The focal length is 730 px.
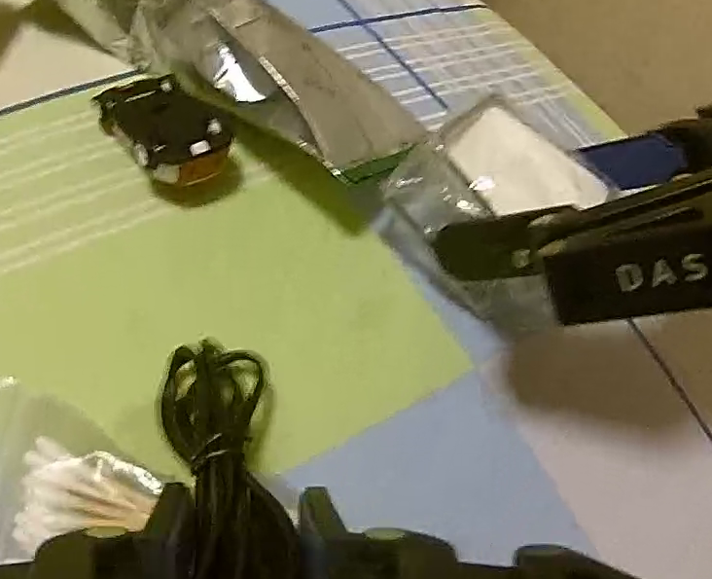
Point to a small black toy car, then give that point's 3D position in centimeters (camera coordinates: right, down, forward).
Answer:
[165,138], at (-6.3, -5.1, 23.5)

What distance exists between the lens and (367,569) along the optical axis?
0.10 m

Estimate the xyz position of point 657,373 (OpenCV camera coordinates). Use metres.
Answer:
(0.116, 0.030, 0.259)

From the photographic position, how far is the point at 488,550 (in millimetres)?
202

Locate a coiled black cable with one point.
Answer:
(214, 411)

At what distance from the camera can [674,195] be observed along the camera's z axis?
0.553ft

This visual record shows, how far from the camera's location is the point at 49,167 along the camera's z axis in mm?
241

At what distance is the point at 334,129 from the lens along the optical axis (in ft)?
0.75

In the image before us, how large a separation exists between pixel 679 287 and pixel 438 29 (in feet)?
0.80

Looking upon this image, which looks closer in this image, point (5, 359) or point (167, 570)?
point (167, 570)

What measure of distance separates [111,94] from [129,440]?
0.427ft

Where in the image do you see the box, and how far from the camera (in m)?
[503,167], 0.237 m

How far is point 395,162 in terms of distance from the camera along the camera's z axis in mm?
239

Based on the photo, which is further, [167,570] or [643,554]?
[643,554]

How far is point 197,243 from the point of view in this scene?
0.782 ft

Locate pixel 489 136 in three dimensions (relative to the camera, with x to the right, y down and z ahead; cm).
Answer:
(4.7, -5.2, 24.3)

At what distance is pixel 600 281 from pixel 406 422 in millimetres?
83

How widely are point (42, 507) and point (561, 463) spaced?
6.23 inches

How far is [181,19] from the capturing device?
241 millimetres

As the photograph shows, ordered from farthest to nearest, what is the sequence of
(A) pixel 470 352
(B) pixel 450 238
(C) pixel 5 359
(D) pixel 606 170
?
(D) pixel 606 170
(A) pixel 470 352
(B) pixel 450 238
(C) pixel 5 359
